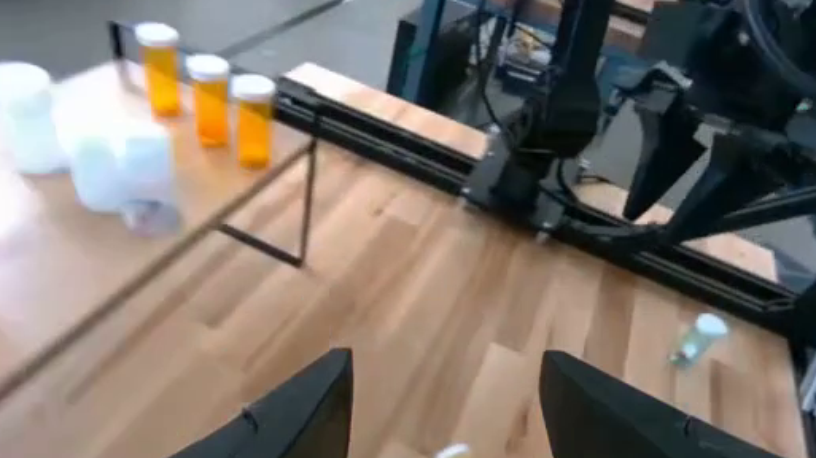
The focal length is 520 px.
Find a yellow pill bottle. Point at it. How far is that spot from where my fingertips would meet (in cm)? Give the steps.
Where the fingertips would meet: pixel (456, 375), depth ~ 11.0 cm
Yellow pill bottle: pixel (205, 65), depth ~ 35.1 cm
Forward = object depth - fingertip depth = 35.1 - 11.0 = 24.1 cm
Right of the fingertips ~ -14.9 cm
Down from the fingertips ~ -17.0 cm
Straight-line distance = sqrt(forward**2 + right**2 + down**2) = sqrt(24.1**2 + (-14.9)**2 + (-17.0)**2) = 33.0 cm
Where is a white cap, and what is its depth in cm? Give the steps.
Pixel: (156, 35)
Edge pixels: (136, 34), (177, 34)
Size in pixels = 177 - 136 = 41 px
Real size ~ 2.8 cm
Distance from the camera = focal length * real size / size in pixels = 520 * 2.8 / 41 = 35.5 cm
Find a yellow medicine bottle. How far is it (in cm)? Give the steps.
Pixel: (252, 88)
Edge pixels: (252, 75), (252, 167)
Size in pixels = 167 - 75 = 92 px
Real size ~ 6.6 cm
Distance from the camera = focal length * real size / size in pixels = 520 * 6.6 / 92 = 37.3 cm
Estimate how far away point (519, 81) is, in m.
2.38
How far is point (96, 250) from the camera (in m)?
0.30
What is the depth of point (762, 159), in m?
0.33
